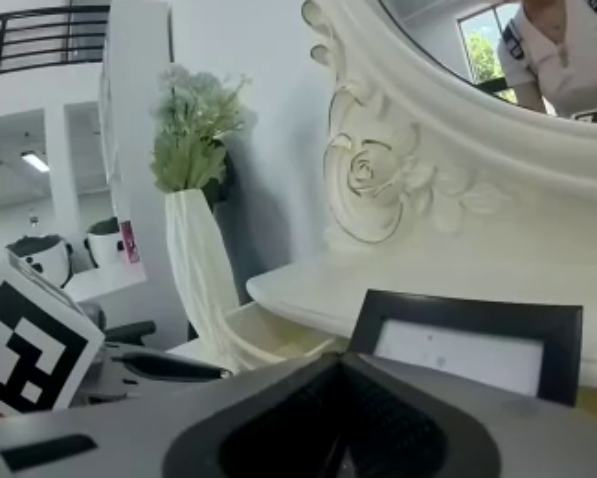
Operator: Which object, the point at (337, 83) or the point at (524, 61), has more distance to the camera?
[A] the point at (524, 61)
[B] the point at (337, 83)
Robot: B
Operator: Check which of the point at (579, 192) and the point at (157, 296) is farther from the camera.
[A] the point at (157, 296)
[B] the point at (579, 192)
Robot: A
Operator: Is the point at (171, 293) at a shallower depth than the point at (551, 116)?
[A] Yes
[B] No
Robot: B
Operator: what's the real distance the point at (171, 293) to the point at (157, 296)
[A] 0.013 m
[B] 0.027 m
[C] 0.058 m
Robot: C
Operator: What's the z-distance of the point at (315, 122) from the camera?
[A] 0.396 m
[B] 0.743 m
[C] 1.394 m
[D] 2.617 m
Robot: A
